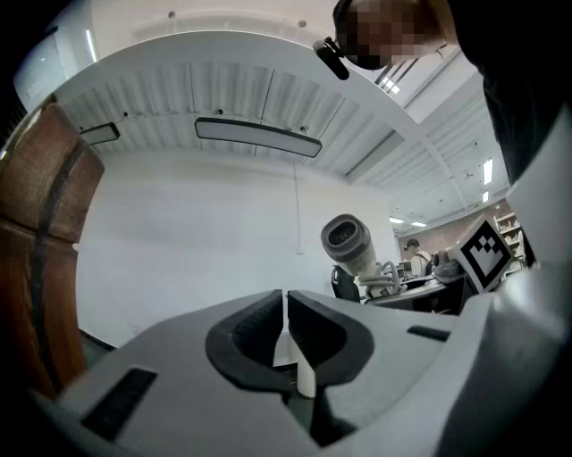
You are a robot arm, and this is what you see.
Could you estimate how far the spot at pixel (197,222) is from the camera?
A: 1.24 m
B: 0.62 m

A: 1.24 m

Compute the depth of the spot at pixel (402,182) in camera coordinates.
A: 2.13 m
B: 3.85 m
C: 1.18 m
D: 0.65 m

A: 2.13 m

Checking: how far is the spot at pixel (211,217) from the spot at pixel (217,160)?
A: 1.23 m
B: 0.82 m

B: 0.82 m

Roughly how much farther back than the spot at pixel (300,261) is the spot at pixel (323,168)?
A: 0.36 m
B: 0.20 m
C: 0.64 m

C: 0.64 m

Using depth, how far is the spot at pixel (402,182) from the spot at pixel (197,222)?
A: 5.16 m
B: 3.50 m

B: 3.50 m

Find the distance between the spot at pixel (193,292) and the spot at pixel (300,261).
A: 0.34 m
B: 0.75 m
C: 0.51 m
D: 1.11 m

D: 1.11 m

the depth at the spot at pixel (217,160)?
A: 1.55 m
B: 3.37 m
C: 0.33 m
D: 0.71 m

A: 1.55 m

